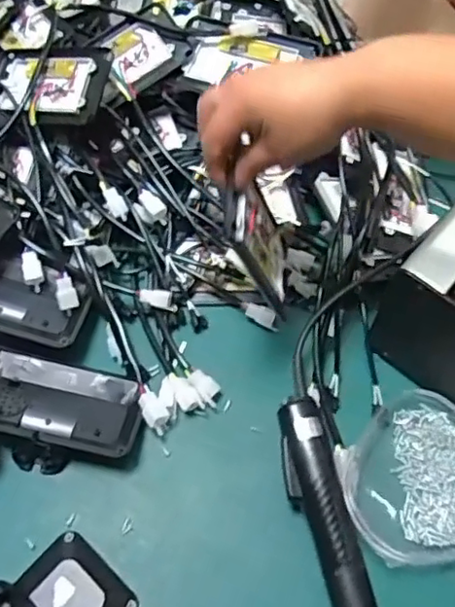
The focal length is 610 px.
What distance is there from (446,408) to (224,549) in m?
0.24

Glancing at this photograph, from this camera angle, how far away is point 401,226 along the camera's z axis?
0.65 meters

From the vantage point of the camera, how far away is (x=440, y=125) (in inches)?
14.69

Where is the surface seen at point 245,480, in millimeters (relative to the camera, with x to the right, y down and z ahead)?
(17, 158, 560)

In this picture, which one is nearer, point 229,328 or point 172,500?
point 172,500

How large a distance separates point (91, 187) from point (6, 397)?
236mm

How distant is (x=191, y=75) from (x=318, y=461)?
1.359 ft

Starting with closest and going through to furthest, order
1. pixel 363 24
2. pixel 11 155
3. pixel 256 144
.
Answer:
pixel 256 144
pixel 11 155
pixel 363 24

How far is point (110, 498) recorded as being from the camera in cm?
54.8

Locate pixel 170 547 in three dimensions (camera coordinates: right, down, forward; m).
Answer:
(-0.047, 0.204, 0.530)

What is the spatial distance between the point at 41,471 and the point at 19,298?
0.545 ft

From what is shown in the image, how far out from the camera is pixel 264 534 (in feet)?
1.79

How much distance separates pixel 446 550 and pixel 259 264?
0.939 ft

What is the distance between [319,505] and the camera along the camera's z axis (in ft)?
1.67

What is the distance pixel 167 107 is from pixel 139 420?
339mm

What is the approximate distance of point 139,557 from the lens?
0.52 metres

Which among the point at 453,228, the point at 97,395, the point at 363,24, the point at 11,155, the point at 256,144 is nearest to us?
the point at 256,144

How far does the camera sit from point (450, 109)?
366 mm

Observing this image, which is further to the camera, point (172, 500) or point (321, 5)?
point (321, 5)

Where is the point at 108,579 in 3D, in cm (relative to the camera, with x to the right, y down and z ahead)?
(-9.5, 22.0, 50.8)

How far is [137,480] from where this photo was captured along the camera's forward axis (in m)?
0.55

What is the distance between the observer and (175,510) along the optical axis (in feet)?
1.78

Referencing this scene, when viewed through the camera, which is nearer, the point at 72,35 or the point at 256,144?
the point at 256,144
